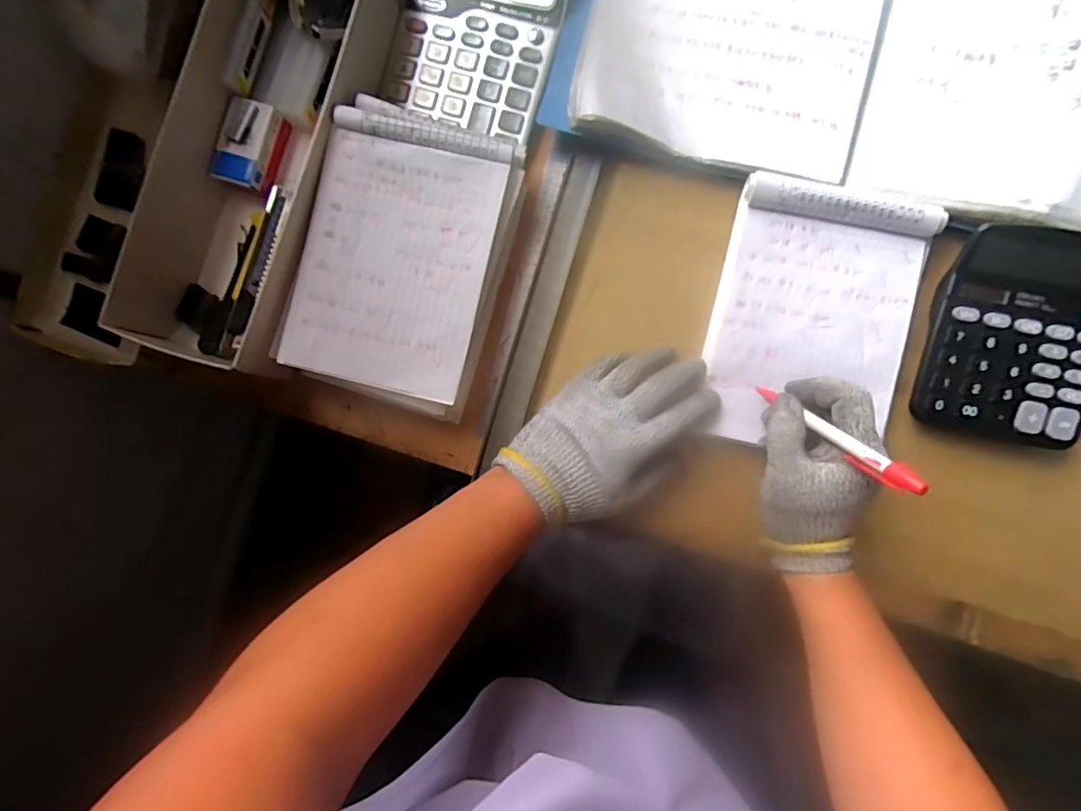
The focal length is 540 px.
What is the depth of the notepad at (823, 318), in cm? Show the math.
Edge pixels: (823, 184), (760, 443)
Real size parallel to the image plane ~ 20.3 cm
Apparent size = sqrt((823 - 760)**2 + (443 - 184)**2) = 267 px
Distance from the camera = focal length * real size / apparent size = 540 * 20.3 / 267 = 41.1 cm
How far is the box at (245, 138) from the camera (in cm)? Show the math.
Edge pixels: (264, 103), (238, 186)
Real size parallel to the image plane ~ 7.3 cm
Apparent size = sqrt((264 - 238)**2 + (186 - 103)**2) = 87 px
Distance from the camera = focal length * real size / apparent size = 540 * 7.3 / 87 = 45.3 cm
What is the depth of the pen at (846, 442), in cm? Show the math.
Edge pixels: (756, 391), (928, 490)
Real size parallel to the image plane ~ 12.6 cm
Apparent size = sqrt((928 - 756)**2 + (490 - 391)**2) = 198 px
Distance from the camera = focal length * real size / apparent size = 540 * 12.6 / 198 = 34.4 cm
